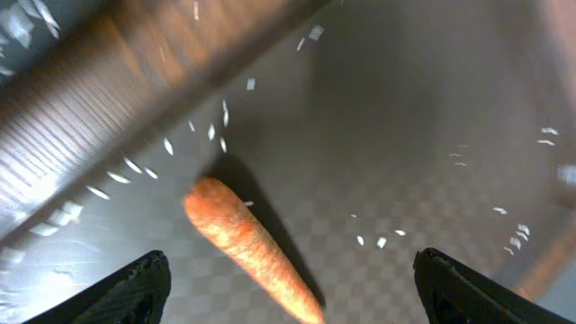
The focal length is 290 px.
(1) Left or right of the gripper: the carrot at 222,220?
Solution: Left, judging by the image.
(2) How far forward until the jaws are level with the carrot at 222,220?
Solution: Roughly 2.0 inches.
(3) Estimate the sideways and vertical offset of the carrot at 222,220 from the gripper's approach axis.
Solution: Move 1.3 inches to the left and 0.8 inches down.
